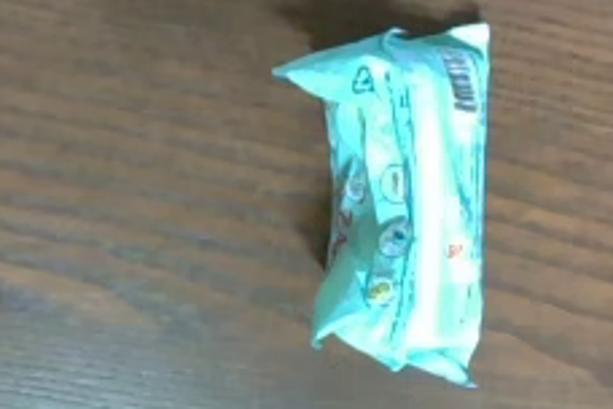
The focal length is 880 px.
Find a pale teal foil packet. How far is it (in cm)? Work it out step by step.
Pixel: (399, 84)
Endpoints: (381, 36), (381, 359)
Size in the image = 359 - 36 = 323 px
Actual size ≈ 10.5 cm
Distance from the camera = focal length * actual size / size in the image = 880 * 10.5 / 323 = 28.6 cm
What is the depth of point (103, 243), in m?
0.32
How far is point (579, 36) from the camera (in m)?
0.33
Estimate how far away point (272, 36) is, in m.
0.32
